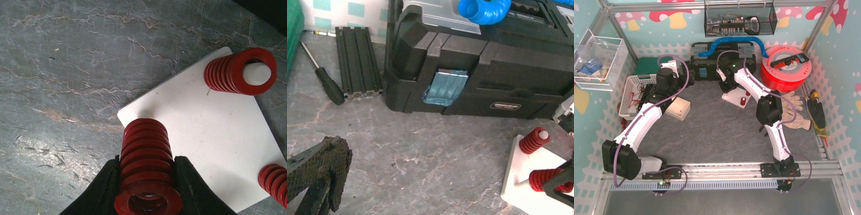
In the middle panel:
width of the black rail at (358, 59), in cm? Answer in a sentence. In reality, the black rail at (358, 59) is 6.0 cm wide.
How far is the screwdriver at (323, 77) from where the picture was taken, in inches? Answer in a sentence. The camera is separated from the screwdriver at (323, 77) by 14.9 in.
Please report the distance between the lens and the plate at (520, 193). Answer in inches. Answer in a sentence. Along the camera's viewing axis, the plate at (520, 193) is 14.7 in out.
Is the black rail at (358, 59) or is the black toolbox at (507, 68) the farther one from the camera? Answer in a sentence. As for the black rail at (358, 59) and the black toolbox at (507, 68), the farther away is the black rail.
